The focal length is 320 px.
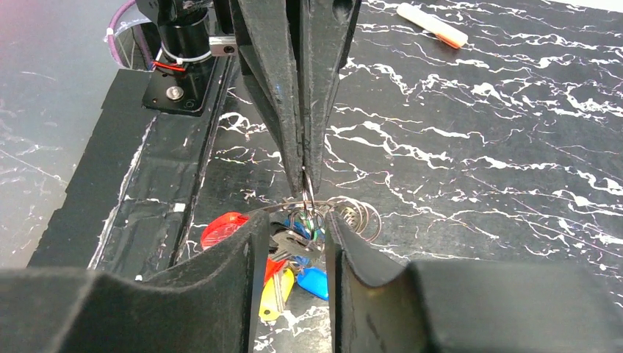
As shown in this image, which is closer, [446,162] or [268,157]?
[268,157]

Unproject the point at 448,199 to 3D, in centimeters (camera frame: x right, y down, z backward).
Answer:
(15.6, 2.3, -36.2)

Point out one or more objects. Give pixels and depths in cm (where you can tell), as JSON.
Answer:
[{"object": "keyring", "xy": [307, 193]}, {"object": "keys", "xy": [312, 283], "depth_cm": 28.9}]

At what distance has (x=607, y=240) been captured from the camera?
1.192 ft

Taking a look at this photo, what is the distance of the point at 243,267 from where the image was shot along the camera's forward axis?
0.10 metres

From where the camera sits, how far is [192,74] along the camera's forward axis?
0.39 metres

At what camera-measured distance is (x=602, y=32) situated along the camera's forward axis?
55.8 centimetres

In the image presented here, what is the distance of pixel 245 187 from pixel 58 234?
176 mm

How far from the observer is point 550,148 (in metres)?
0.42

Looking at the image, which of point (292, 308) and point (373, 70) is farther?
point (373, 70)

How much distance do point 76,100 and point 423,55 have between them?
46.0 cm

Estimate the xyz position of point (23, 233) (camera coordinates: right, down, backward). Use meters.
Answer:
(-0.265, 0.049, -0.289)

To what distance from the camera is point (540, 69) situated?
492 millimetres

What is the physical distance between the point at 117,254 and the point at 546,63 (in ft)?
2.11

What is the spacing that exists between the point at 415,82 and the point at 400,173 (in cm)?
15.3

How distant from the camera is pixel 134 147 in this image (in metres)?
0.34

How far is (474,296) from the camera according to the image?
0.03 m

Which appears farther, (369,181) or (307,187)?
(369,181)
